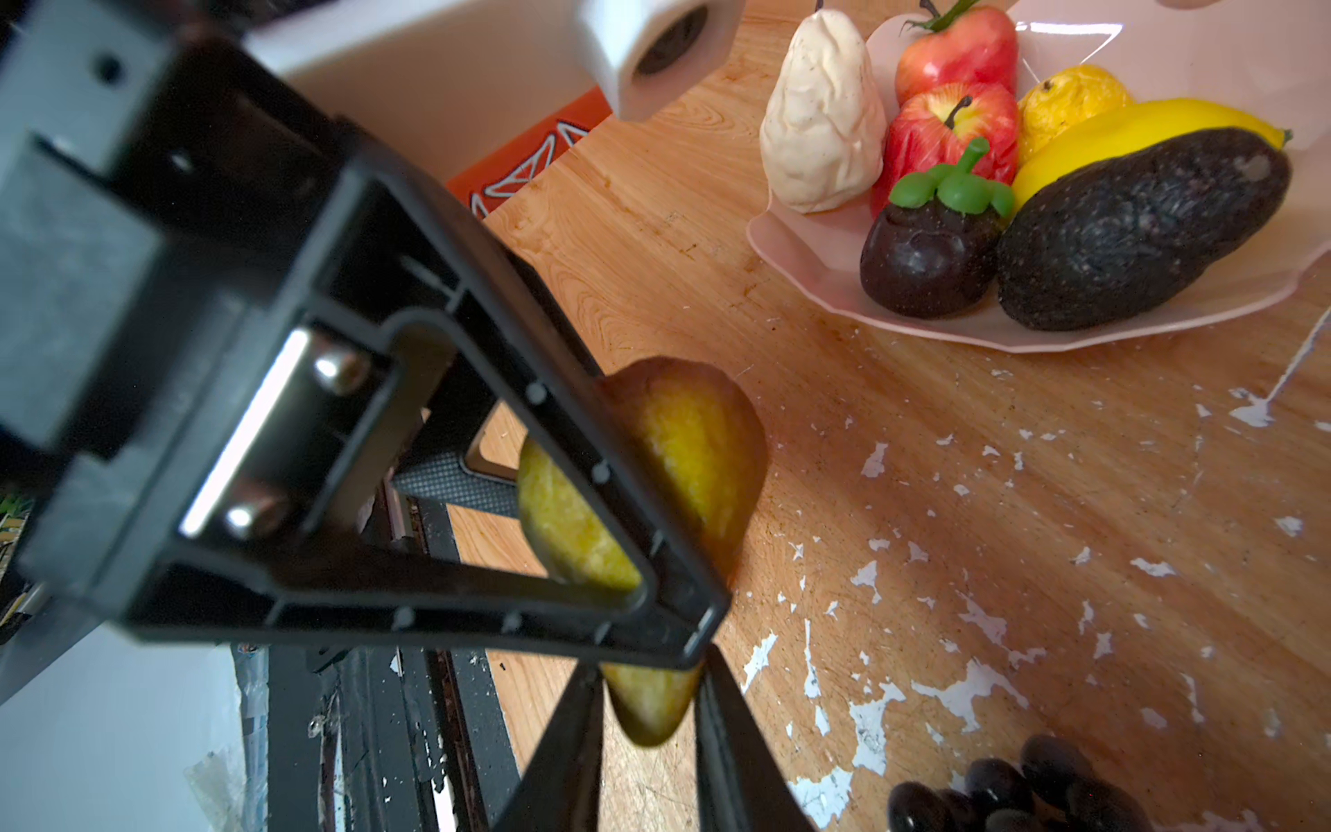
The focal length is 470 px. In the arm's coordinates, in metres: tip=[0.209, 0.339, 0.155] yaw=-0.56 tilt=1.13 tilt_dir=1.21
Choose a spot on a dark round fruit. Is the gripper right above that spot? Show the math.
Dark round fruit: pixel (1056, 764)
Going straight down, the gripper lands at: (654, 671)
Offset right in the picture: about 0.088 m
Offset up in the picture: about -0.013 m
Picture right, in the arm's axes = (cos(yaw), sin(yaw)) = (cos(-0.56), sin(-0.56)) = (0.847, -0.531)
Picture up, in the arm's axes = (-sin(yaw), cos(yaw)) = (0.531, 0.847)
Move = offset right * picture right + offset up * picture up = 0.088 * (0.847, -0.531) + (-0.013) * (0.531, 0.847) = (0.068, -0.058) m
New position = tip + move = (0.209, 0.339) + (0.068, -0.058) = (0.277, 0.281) m
Distance to move = sqrt(0.068^2 + (-0.058)^2) = 0.089 m
Lined up (within 0.02 m)? 0.089 >= 0.02, so no
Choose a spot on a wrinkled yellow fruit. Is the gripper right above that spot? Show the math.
Wrinkled yellow fruit: pixel (1083, 91)
Going straight down, the gripper lands at: (654, 671)
Offset right in the picture: about 0.198 m
Offset up in the picture: about 0.239 m
Picture right, in the arm's axes = (cos(yaw), sin(yaw)) = (cos(-0.56), sin(-0.56)) = (0.847, -0.531)
Picture up, in the arm's axes = (-sin(yaw), cos(yaw)) = (0.531, 0.847)
Move = offset right * picture right + offset up * picture up = 0.198 * (0.847, -0.531) + 0.239 * (0.531, 0.847) = (0.295, 0.097) m
New position = tip + move = (0.209, 0.339) + (0.295, 0.097) = (0.504, 0.436) m
Distance to move = sqrt(0.295^2 + 0.097^2) = 0.311 m
Lined up (within 0.02 m)? 0.311 >= 0.02, so no
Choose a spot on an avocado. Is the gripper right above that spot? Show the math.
Avocado: pixel (1111, 240)
Going straight down, the gripper lands at: (654, 671)
Offset right in the picture: about 0.148 m
Offset up in the picture: about 0.122 m
Picture right, in the arm's axes = (cos(yaw), sin(yaw)) = (cos(-0.56), sin(-0.56)) = (0.847, -0.531)
Picture up, in the arm's axes = (-sin(yaw), cos(yaw)) = (0.531, 0.847)
Move = offset right * picture right + offset up * picture up = 0.148 * (0.847, -0.531) + 0.122 * (0.531, 0.847) = (0.190, 0.025) m
New position = tip + move = (0.209, 0.339) + (0.190, 0.025) = (0.399, 0.364) m
Distance to move = sqrt(0.190^2 + 0.025^2) = 0.192 m
Lined up (within 0.02 m)? 0.192 >= 0.02, so no
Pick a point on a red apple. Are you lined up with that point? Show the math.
Red apple: pixel (954, 114)
Going straight down, the gripper lands at: (654, 671)
Offset right in the picture: about 0.139 m
Offset up in the picture: about 0.236 m
Picture right, in the arm's axes = (cos(yaw), sin(yaw)) = (cos(-0.56), sin(-0.56)) = (0.847, -0.531)
Picture up, in the arm's axes = (-sin(yaw), cos(yaw)) = (0.531, 0.847)
Move = offset right * picture right + offset up * picture up = 0.139 * (0.847, -0.531) + 0.236 * (0.531, 0.847) = (0.243, 0.126) m
New position = tip + move = (0.209, 0.339) + (0.243, 0.126) = (0.452, 0.465) m
Distance to move = sqrt(0.243^2 + 0.126^2) = 0.274 m
Lined up (within 0.02 m)? 0.274 >= 0.02, so no
